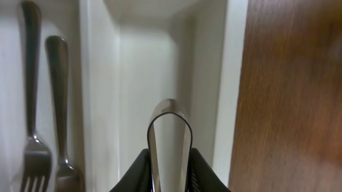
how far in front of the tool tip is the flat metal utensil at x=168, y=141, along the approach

Roughly 7 cm

